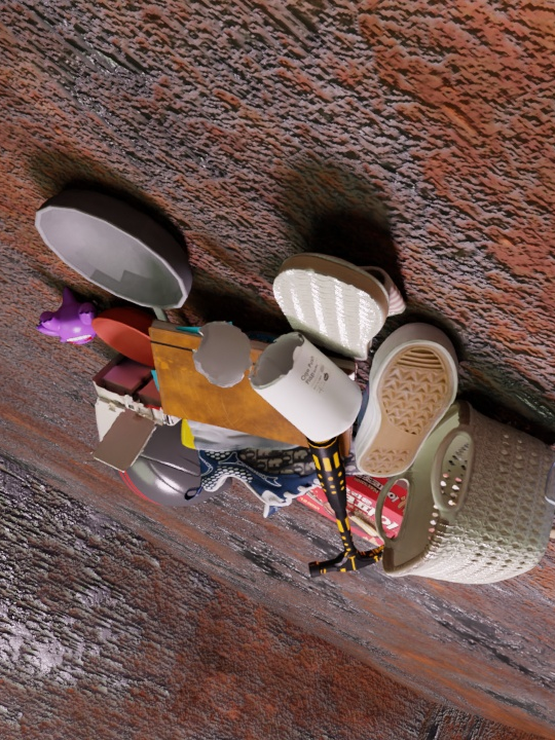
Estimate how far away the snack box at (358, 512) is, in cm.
128.0
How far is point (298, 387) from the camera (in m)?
0.922
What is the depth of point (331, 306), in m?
0.852
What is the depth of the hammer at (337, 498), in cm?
115.9
